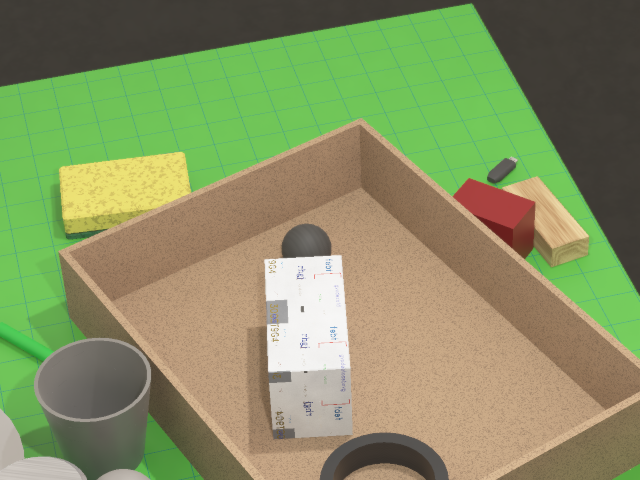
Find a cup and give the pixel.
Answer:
[96, 393]

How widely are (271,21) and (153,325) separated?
6.403ft

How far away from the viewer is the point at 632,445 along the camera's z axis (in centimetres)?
138.3

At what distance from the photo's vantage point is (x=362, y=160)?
5.368ft

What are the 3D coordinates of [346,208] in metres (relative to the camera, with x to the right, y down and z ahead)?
(0.024, -0.028, 1.639)

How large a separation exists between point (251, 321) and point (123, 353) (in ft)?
0.513

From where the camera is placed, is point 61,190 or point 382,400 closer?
point 382,400

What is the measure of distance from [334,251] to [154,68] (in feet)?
1.088

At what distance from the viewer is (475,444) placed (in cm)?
142.2

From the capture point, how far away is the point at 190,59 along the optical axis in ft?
5.980

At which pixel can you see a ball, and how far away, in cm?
(306, 242), 154.7 cm

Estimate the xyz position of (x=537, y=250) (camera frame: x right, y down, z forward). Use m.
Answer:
(0.188, 0.009, 1.590)

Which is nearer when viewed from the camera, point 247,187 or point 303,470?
point 303,470

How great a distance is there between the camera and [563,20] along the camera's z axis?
339.4 centimetres

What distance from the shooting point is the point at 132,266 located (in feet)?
5.083

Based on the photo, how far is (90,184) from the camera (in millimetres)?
1640

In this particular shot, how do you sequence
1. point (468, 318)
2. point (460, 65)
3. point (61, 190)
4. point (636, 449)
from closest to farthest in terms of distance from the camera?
point (636, 449)
point (468, 318)
point (61, 190)
point (460, 65)

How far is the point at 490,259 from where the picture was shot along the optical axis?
1.507m

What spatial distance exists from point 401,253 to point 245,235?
13.7 centimetres
